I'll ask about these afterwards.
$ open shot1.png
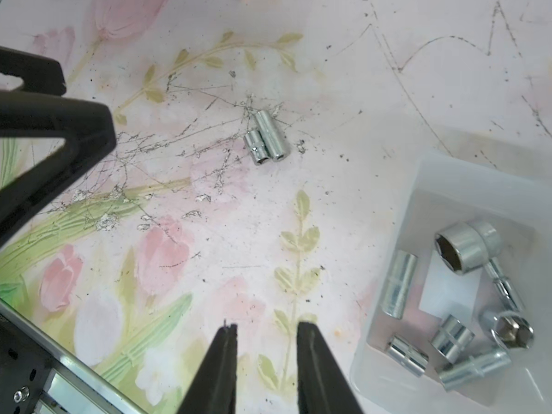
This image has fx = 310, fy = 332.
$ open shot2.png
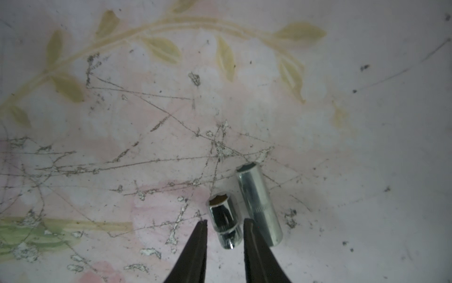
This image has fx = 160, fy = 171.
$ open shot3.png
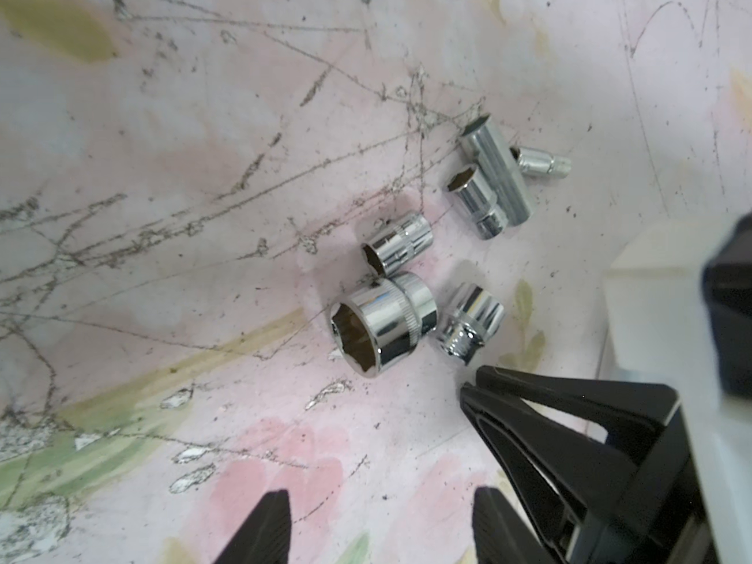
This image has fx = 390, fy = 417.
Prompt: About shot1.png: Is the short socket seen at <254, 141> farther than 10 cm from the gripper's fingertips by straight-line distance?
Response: yes

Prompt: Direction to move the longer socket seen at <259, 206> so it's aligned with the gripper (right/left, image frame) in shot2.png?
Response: left

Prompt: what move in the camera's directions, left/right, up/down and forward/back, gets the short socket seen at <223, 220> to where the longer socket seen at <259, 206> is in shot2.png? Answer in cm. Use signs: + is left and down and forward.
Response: -2.2, -1.0, -0.2

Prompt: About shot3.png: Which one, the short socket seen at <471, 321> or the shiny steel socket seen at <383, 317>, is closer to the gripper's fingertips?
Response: shiny steel socket

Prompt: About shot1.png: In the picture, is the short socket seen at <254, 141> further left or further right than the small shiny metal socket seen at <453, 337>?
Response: left

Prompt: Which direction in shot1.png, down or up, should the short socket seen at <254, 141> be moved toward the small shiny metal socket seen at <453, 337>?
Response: down

